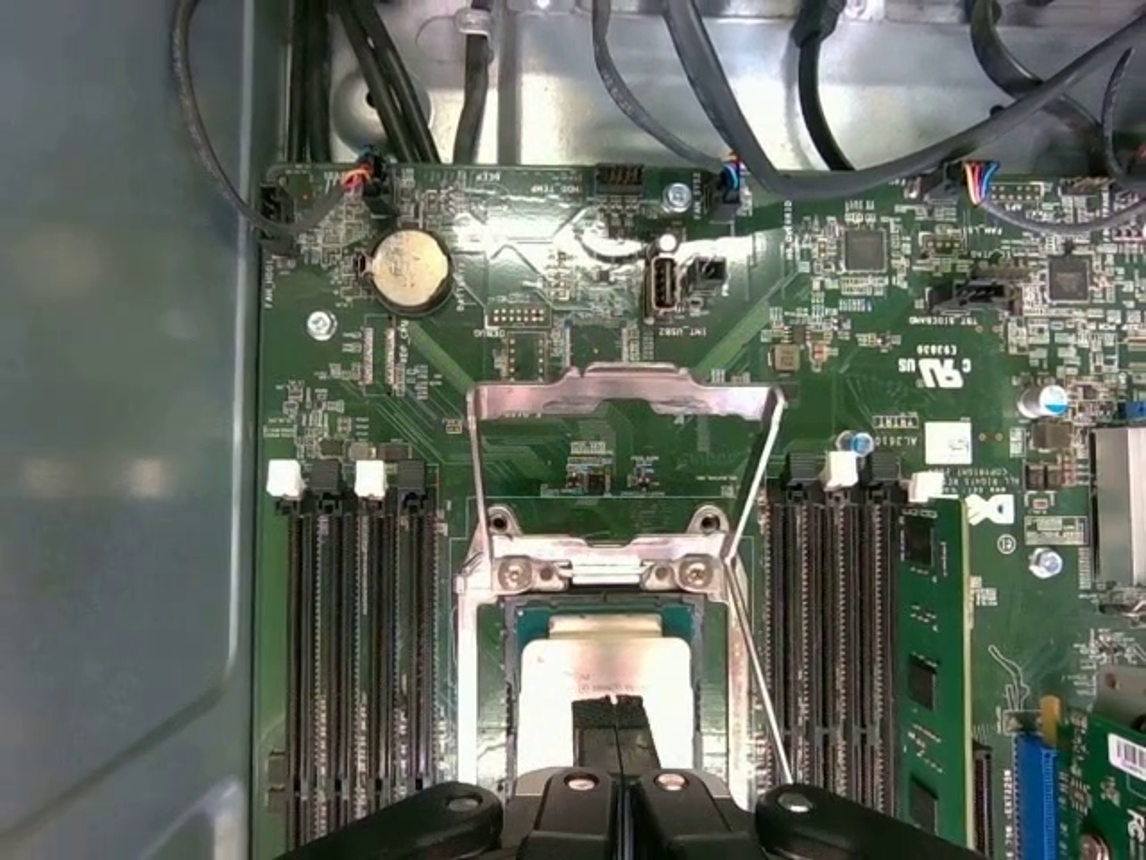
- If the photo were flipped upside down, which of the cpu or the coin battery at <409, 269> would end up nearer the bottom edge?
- the coin battery
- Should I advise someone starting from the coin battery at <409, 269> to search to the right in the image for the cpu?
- yes
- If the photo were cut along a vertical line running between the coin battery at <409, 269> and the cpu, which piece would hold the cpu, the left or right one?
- right
